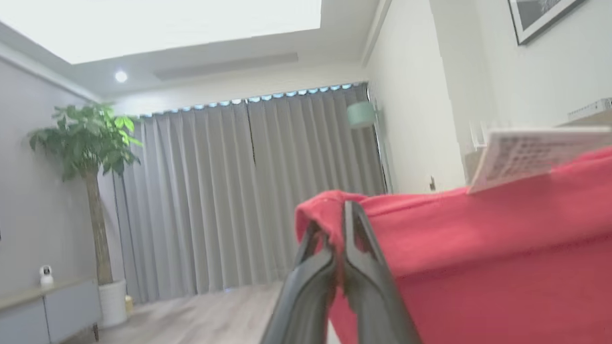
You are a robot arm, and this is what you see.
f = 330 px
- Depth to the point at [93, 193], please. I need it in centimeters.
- approx. 305 centimeters
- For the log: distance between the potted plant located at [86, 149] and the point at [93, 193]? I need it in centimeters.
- approx. 40 centimeters
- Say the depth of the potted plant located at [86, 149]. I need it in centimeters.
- approx. 294 centimeters
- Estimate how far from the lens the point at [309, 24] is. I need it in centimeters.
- approx. 306 centimeters
